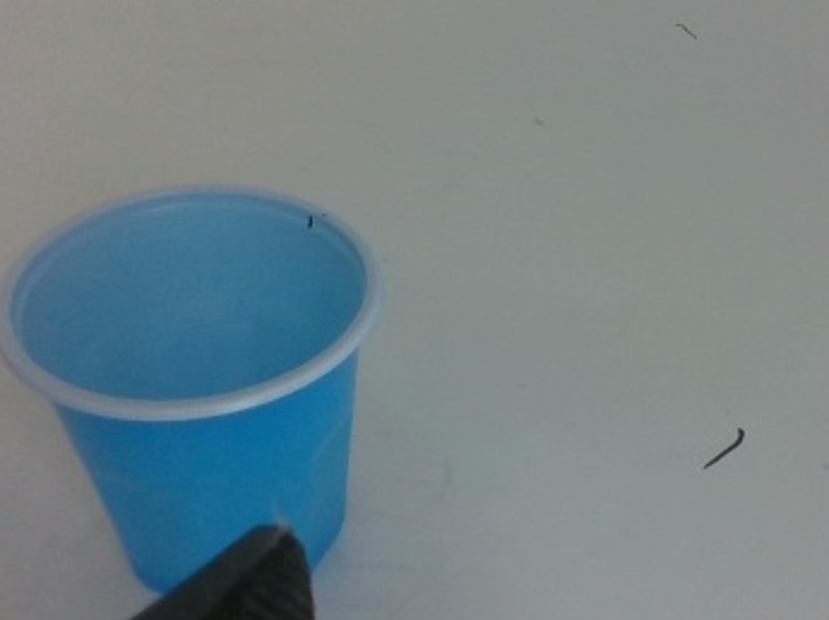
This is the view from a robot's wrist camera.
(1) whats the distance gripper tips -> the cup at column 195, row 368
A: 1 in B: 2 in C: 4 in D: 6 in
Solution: D
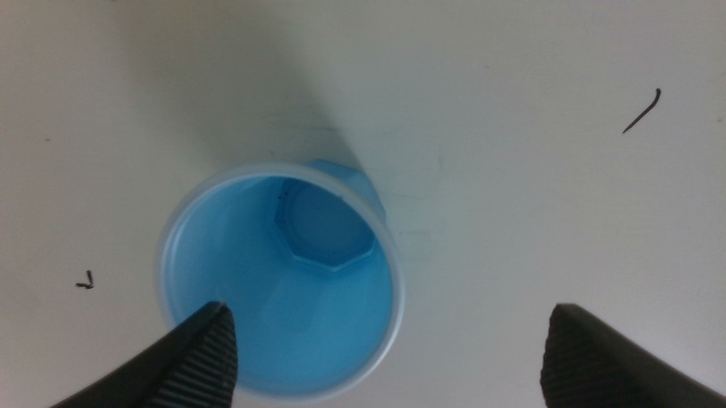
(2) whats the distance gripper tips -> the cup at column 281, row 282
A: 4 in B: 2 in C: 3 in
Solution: A
